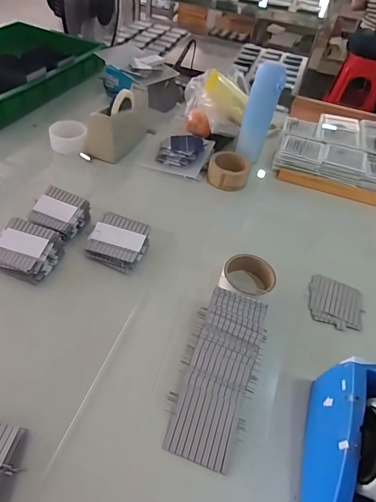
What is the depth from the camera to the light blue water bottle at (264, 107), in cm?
75.2
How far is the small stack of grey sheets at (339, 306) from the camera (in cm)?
56.2
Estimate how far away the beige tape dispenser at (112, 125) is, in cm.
81.2
